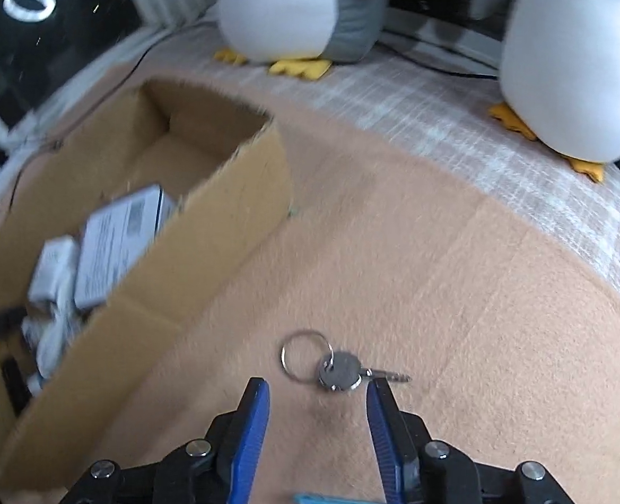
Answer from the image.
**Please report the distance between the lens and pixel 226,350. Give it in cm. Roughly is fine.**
16

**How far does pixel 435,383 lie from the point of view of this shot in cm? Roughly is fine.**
14

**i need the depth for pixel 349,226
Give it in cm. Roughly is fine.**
19

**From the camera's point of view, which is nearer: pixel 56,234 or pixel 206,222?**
pixel 206,222

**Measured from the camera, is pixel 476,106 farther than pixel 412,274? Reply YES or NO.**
YES

